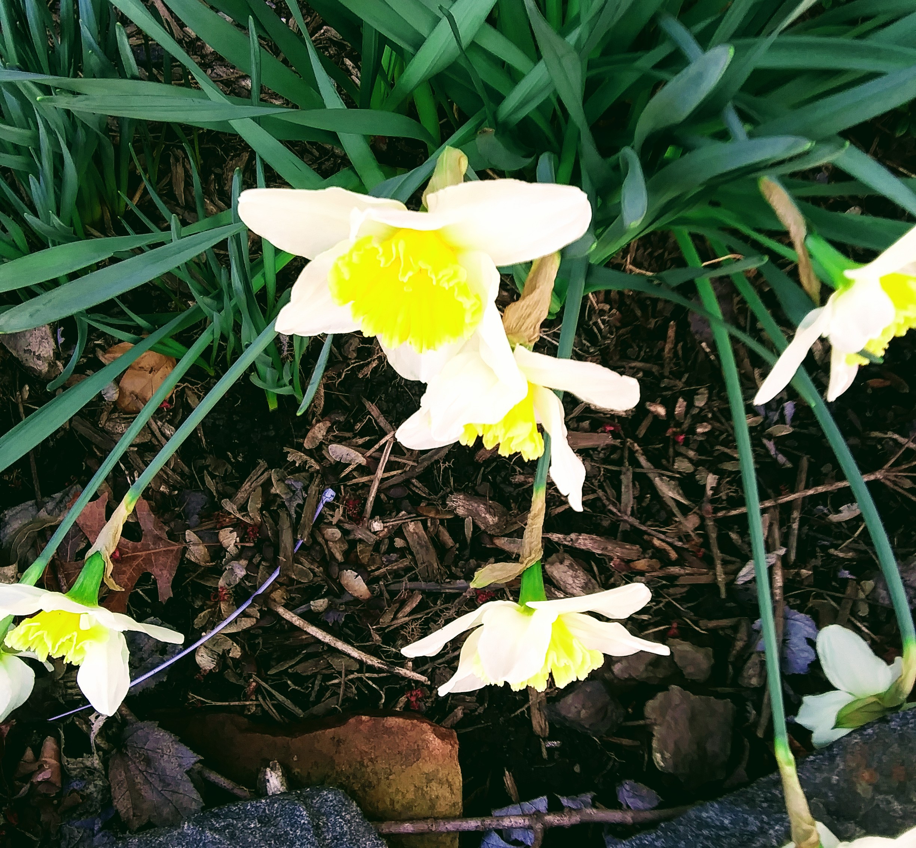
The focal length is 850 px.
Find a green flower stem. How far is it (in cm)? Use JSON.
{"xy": [543, 461], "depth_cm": 23.3}
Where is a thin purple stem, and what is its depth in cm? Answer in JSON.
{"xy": [223, 624], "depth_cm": 34.2}
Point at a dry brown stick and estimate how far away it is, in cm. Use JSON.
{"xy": [535, 820], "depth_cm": 31.2}
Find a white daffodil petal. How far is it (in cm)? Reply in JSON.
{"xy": [306, 217], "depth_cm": 19.8}
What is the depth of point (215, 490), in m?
0.35
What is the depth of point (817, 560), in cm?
33.8
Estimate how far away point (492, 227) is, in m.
0.19
